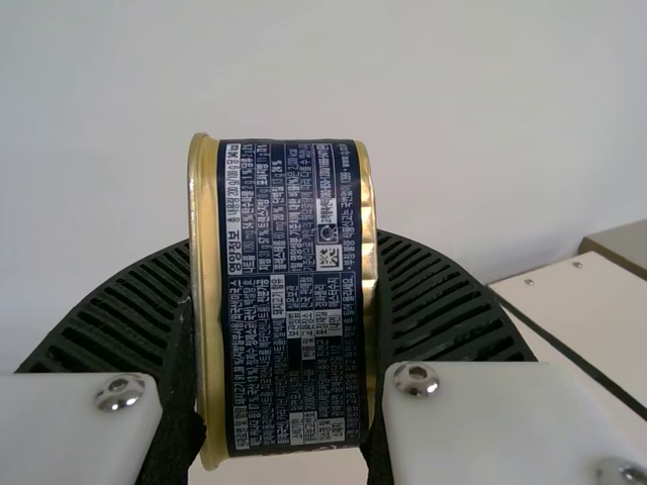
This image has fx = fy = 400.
The depth of the surface at [444, 130] minus the depth of the printed label @ [294, 354] comes out to 371 mm.
Of the surface at [16, 354] and the surface at [73, 321], the more remote from the camera is the surface at [16, 354].
The surface at [261, 297] appears at a camera distance of 99 mm.
The surface at [304, 186] is at a depth of 101 mm.
